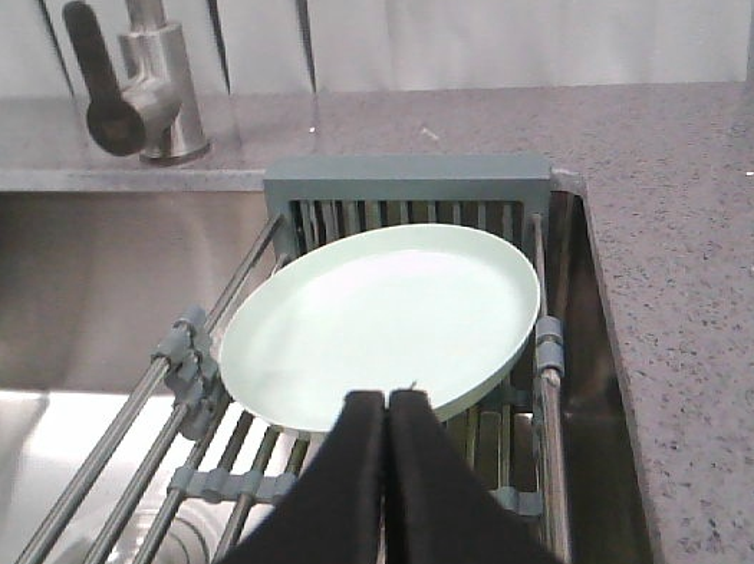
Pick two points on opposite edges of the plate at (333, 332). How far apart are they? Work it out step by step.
True size ≈ 16.8 cm
Opposite edges: (222, 346), (537, 309)
Apparent size = √((537 - 222)² + (346 - 309)²) = 317 px
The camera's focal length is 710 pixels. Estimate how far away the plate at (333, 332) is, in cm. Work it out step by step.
Distance from the camera = focal length · true size / apparent size = 710 · 16.8 / 317 = 37.6 cm
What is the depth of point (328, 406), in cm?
34.9
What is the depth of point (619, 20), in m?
0.564
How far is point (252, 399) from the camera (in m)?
0.360
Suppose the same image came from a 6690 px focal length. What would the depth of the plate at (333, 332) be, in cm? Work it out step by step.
Distance from the camera = focal length · true size / apparent size = 6690 · 16.8 / 317 = 354.5 cm
